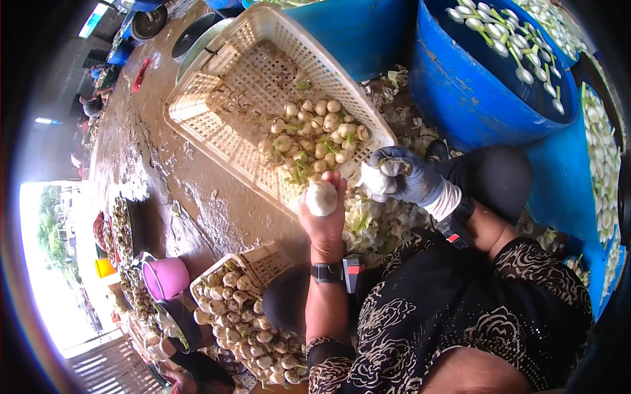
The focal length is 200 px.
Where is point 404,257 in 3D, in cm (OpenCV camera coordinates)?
(16.3, 12.4, 40.0)

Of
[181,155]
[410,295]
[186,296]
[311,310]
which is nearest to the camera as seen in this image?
[410,295]

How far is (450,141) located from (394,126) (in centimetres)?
22.2

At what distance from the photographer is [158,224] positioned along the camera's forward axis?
931 mm

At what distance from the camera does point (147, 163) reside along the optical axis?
934 mm

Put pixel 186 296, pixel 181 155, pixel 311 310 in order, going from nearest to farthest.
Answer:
pixel 311 310, pixel 186 296, pixel 181 155

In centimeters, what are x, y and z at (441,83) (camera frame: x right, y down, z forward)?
(29.6, -30.8, 40.2)

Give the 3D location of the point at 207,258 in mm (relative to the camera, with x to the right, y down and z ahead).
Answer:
(-628, 303, 869)

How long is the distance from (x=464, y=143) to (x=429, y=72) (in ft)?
1.004

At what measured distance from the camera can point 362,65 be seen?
0.655m

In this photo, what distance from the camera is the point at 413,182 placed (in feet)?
0.882

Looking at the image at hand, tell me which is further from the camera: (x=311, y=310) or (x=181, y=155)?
(x=181, y=155)

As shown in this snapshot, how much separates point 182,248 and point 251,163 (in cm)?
80.3

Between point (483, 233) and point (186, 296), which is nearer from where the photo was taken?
point (483, 233)

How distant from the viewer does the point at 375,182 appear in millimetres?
271

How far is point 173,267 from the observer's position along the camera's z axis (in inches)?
31.87

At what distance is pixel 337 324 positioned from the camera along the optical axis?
30.8cm

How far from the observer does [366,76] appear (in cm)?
68.5

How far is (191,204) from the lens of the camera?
0.878m

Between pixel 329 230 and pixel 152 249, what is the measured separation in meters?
1.419

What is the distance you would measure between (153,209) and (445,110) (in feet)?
5.210

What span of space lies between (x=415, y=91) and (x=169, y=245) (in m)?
1.497
